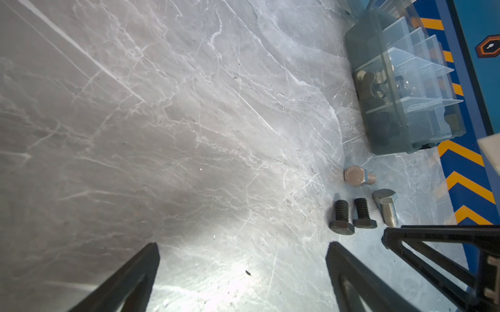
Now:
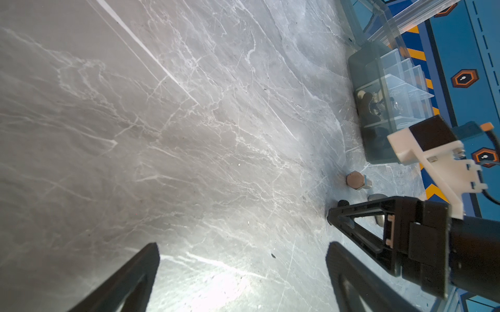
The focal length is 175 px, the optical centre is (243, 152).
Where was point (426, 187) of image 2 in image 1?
[447, 176]
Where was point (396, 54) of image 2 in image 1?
[403, 25]
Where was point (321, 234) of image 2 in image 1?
[312, 242]
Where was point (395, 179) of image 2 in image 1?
[408, 170]
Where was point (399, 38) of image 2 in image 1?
[411, 8]
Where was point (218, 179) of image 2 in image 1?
[173, 189]
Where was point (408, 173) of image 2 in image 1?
[424, 162]
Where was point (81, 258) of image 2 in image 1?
out of view
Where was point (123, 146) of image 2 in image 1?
[39, 159]
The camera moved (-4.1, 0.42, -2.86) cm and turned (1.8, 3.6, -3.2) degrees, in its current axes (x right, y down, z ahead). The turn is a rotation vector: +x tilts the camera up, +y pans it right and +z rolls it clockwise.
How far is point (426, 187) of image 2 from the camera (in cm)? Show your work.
Match in image 1: (447, 176)
Lens distortion: small
With the camera's turn undone = (447, 176) rotated by (-1.8, -3.6, 3.2) degrees = (422, 190)
Disparity in x = 422 - 426 = -4 px, too small to triangulate
Estimated depth ≈ 52.1 cm
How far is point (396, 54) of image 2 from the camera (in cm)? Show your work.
Match in image 1: (403, 25)
Lens distortion: small, but non-square pixels can throw off triangulation
Estimated depth ≈ 32.0 cm
